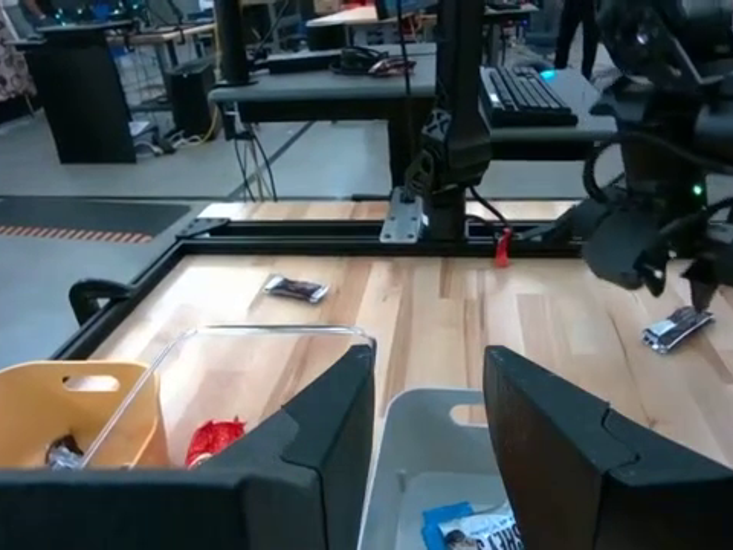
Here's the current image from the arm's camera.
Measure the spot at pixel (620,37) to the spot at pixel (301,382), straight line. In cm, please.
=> 38.0 cm
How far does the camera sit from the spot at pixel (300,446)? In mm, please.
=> 63 mm
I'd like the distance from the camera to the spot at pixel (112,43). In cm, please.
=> 415.6 cm
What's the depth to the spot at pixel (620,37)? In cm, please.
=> 33.8 cm
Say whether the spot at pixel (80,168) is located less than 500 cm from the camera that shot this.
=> Yep
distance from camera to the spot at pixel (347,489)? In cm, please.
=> 7.4 cm
